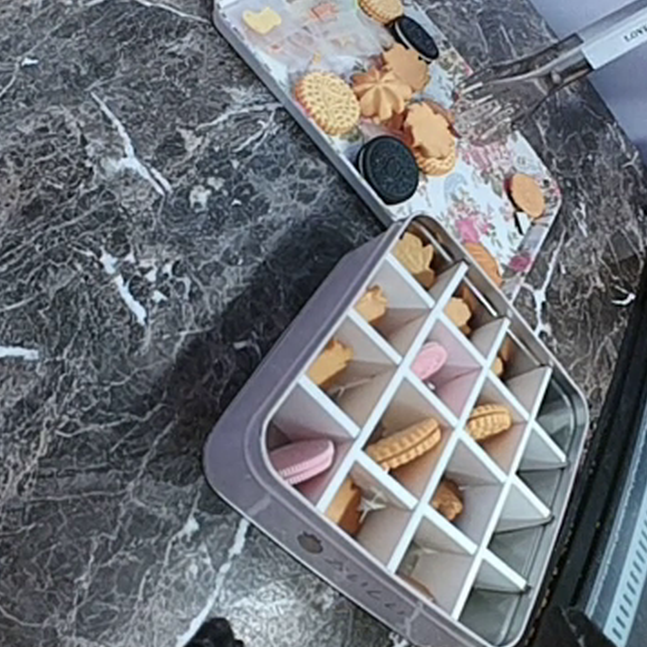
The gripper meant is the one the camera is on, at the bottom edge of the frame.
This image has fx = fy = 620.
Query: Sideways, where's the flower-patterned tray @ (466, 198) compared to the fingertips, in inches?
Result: It comes to 2.4in right.
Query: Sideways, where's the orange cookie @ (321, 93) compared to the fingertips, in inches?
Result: It comes to 1.7in left.
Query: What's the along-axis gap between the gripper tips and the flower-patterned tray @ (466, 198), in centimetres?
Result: Approximately 40.1cm.
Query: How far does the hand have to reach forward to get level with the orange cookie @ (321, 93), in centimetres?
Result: Approx. 34.6cm.
